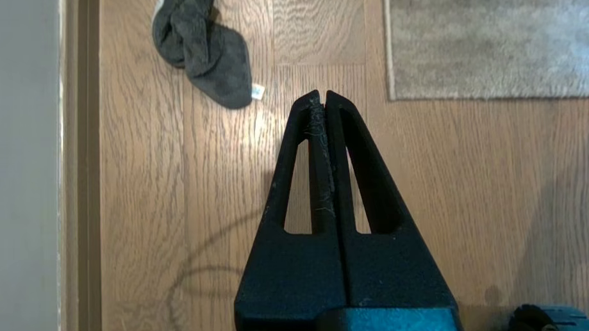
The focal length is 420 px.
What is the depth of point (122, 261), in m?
0.579
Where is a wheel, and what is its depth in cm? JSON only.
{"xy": [541, 324], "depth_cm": 50.3}
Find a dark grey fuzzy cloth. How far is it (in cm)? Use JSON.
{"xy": [199, 45], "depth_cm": 51.4}
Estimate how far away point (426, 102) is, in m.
0.585
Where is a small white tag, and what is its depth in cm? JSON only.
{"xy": [259, 88], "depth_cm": 58.5}
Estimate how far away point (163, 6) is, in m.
0.521
